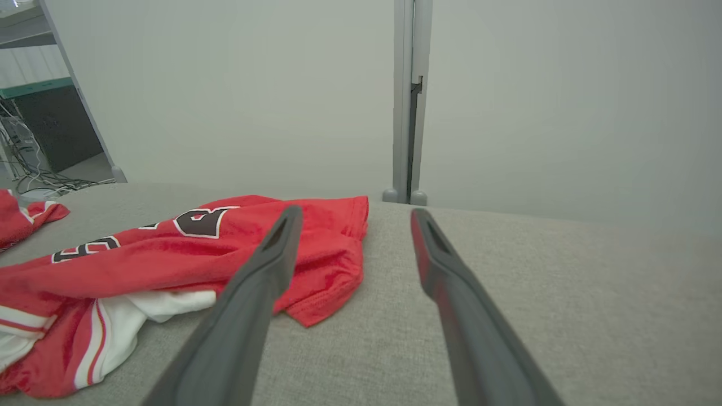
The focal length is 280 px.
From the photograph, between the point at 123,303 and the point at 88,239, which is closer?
the point at 123,303

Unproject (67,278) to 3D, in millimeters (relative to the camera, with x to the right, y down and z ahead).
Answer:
(-219, 59, 197)

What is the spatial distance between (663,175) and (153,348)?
2.674 feet

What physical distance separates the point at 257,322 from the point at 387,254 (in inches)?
8.80

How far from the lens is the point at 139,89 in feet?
2.432

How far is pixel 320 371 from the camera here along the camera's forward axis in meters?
0.179

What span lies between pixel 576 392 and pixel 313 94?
0.625 m

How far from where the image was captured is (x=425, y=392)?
0.166 meters

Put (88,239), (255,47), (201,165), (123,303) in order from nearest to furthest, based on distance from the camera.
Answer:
(123,303) < (88,239) < (255,47) < (201,165)

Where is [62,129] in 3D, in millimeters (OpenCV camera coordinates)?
(-1753, -416, 1545)

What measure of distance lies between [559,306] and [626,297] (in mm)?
64

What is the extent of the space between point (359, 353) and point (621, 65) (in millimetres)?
614

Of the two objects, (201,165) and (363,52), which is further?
(201,165)

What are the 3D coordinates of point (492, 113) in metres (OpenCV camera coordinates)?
(0.263, -0.171, 0.537)

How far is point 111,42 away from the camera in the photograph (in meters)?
0.692

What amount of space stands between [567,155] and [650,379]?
47.9cm

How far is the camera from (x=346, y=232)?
274 mm

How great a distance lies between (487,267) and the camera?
0.856 ft

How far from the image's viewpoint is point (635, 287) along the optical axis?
0.233 metres

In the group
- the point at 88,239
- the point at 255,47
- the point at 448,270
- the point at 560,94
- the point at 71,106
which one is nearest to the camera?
the point at 448,270

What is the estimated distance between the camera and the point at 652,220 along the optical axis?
1.775 ft

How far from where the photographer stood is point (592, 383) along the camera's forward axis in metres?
0.165
